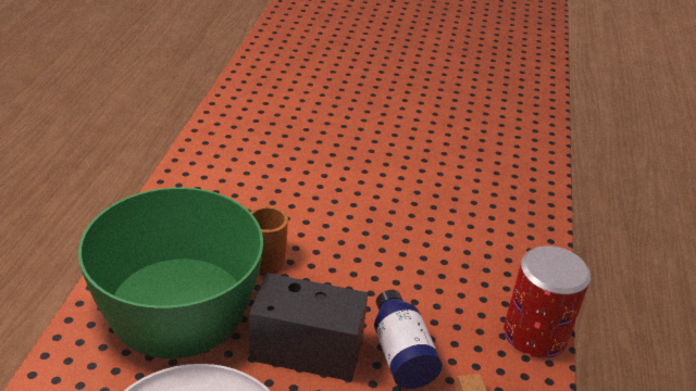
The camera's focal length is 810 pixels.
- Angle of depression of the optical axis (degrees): 38°
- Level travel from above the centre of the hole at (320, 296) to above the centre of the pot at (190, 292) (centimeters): 16.7 cm
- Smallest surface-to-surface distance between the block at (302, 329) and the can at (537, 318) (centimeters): 16.3 cm
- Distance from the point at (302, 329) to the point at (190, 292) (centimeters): 17.7 cm
